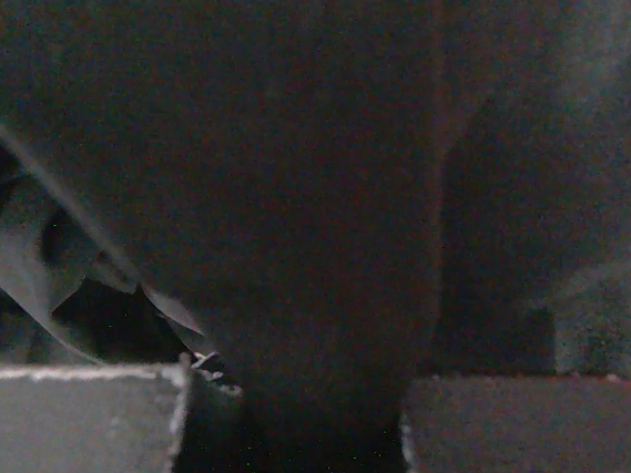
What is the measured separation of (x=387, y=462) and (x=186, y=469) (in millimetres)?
14

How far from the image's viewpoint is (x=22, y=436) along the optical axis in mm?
31

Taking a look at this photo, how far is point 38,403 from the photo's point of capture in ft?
0.106

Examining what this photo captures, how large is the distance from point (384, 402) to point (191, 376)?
15 mm

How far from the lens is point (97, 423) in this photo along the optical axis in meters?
0.031

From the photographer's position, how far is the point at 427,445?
0.099ft

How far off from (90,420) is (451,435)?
0.026 meters

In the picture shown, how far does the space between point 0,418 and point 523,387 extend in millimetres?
40

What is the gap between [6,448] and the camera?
0.030 meters

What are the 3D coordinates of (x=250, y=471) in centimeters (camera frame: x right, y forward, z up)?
(-0.8, 4.9, -2.7)

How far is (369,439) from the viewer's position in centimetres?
3.1

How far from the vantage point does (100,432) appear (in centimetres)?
3.1

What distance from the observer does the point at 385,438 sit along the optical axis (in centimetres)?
3.2

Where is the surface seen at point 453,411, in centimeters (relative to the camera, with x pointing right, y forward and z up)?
(1.0, 3.2, -1.3)

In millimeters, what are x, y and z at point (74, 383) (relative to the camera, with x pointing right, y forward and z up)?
(-19, 33, -12)

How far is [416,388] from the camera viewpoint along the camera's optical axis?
0.033m
